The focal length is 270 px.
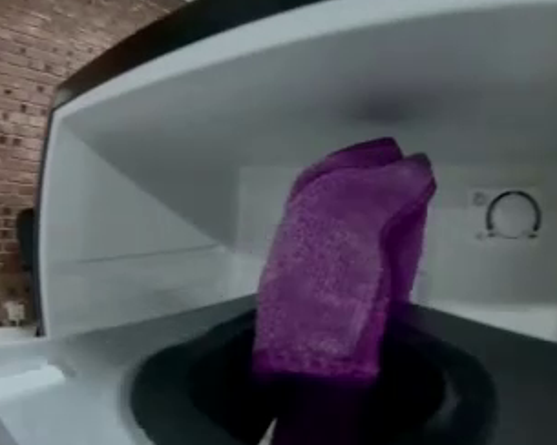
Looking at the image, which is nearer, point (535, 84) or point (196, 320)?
point (535, 84)

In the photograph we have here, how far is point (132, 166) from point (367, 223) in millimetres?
207

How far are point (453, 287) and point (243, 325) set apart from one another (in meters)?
0.190

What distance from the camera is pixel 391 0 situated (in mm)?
35

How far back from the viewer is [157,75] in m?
0.077

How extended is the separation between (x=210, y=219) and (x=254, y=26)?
0.874ft

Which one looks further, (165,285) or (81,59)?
(81,59)

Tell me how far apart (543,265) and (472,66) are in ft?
0.672

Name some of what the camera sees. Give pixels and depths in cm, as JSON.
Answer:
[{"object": "cloth", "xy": [342, 263], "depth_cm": 8.0}]

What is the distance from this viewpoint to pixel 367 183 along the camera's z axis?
0.090m

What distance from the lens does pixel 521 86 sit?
0.051 metres

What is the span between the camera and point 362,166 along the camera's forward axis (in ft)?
0.308

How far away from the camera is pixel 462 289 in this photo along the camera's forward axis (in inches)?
7.73

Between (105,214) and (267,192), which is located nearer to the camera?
(105,214)

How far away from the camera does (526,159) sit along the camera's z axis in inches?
5.50

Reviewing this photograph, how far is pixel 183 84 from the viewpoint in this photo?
81 millimetres

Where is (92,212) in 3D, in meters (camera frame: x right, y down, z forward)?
(-0.145, -0.003, 0.201)

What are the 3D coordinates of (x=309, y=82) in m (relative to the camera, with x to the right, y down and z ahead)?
(0.008, -0.040, 0.072)
